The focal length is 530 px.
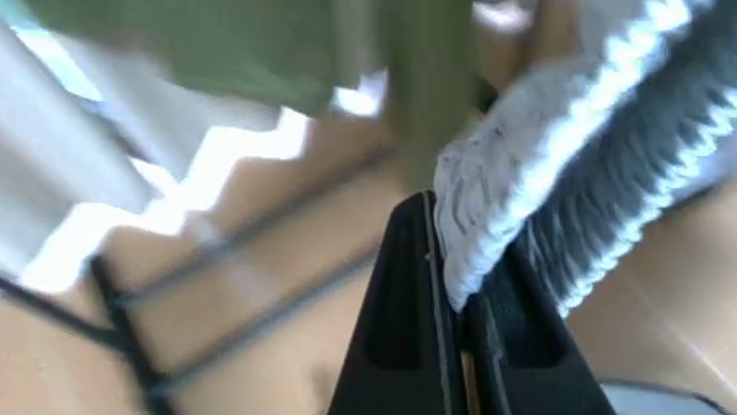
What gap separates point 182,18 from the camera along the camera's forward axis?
472 mm

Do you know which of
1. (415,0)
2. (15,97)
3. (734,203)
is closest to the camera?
(415,0)

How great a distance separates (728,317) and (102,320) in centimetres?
97.2

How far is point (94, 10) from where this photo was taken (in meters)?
0.549

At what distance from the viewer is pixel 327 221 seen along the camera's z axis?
88.8 cm

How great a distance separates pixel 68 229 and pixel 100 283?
107mm

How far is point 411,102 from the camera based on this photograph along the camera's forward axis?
41.6 cm

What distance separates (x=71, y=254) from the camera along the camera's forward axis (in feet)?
2.981

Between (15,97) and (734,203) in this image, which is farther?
(734,203)

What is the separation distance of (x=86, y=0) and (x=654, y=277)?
83.2 centimetres

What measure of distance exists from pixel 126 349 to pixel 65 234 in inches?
9.71

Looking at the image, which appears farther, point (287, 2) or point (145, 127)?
point (145, 127)

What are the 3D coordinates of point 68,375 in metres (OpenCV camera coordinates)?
(-0.456, 0.256, 0.817)

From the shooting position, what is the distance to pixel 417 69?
384mm

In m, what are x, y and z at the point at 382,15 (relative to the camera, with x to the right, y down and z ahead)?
(0.009, -0.130, 0.362)

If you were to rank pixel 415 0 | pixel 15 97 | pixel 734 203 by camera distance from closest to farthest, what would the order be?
1. pixel 415 0
2. pixel 15 97
3. pixel 734 203

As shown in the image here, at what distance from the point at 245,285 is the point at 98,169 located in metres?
0.270

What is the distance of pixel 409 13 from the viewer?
0.346 m

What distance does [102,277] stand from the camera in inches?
34.69

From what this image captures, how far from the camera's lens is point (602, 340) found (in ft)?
2.510

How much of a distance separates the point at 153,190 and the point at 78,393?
32.8 cm

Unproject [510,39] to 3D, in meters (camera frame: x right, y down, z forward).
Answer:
(0.285, -0.338, 1.056)
